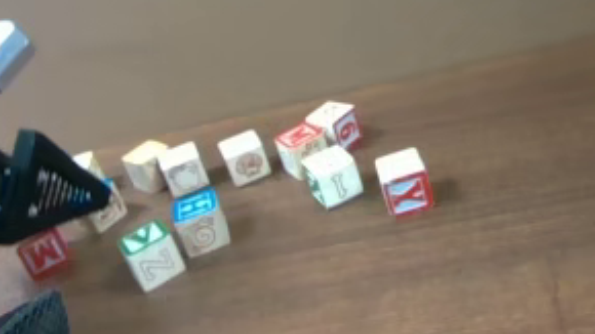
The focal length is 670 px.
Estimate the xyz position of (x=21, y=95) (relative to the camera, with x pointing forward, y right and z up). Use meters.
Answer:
(0.679, -0.263, 0.071)

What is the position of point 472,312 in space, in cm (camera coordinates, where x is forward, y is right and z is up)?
(34.9, 9.2, -7.6)

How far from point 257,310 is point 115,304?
10.5 cm

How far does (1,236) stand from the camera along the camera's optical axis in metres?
0.41

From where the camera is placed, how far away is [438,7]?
1.942 ft

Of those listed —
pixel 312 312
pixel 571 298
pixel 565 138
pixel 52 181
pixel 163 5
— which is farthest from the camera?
pixel 163 5

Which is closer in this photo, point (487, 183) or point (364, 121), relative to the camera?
point (487, 183)

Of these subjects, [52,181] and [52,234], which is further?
[52,234]

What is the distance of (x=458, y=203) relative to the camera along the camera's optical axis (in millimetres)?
432

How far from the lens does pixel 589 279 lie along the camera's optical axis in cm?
34.0

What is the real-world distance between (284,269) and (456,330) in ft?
0.42

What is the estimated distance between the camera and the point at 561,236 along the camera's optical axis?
37.3 cm

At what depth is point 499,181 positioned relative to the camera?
43.6 cm

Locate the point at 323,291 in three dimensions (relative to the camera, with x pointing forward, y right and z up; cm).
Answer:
(40.3, 1.7, -7.3)

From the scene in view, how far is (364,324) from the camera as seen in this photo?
0.37m

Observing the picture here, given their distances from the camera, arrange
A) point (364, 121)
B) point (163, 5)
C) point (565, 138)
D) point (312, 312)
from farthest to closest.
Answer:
1. point (163, 5)
2. point (364, 121)
3. point (565, 138)
4. point (312, 312)

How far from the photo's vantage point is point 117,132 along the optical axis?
2.273 feet

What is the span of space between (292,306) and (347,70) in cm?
29.5

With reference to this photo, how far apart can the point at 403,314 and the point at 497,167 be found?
0.14 m

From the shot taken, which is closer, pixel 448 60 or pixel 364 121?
pixel 364 121

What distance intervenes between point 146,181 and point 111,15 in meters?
0.17

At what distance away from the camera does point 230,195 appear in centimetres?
53.2

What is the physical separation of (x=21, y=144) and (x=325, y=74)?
306 mm
